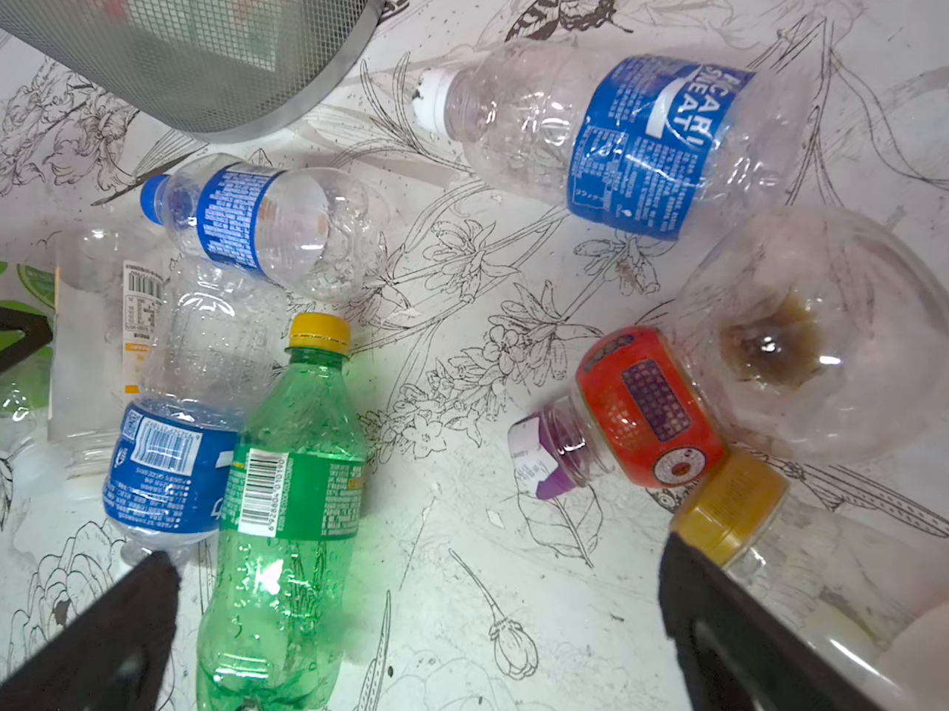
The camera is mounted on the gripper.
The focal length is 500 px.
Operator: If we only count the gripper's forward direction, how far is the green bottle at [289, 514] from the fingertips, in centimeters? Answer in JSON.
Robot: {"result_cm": 8.3}
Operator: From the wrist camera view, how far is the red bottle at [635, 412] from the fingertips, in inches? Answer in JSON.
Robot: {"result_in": 4.2}
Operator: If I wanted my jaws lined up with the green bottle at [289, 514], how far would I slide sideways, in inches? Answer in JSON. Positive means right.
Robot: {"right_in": -2.1}
